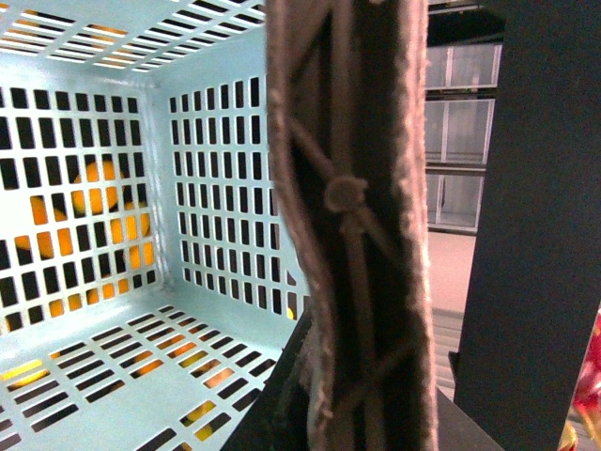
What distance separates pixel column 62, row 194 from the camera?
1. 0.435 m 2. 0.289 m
2.
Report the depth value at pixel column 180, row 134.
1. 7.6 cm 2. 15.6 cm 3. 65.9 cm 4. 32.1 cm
4.
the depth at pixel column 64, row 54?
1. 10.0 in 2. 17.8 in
1.
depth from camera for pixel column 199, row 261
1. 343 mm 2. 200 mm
1.
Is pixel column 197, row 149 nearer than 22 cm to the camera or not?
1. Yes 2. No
2.
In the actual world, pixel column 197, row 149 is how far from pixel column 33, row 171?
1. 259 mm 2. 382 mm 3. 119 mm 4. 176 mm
3.
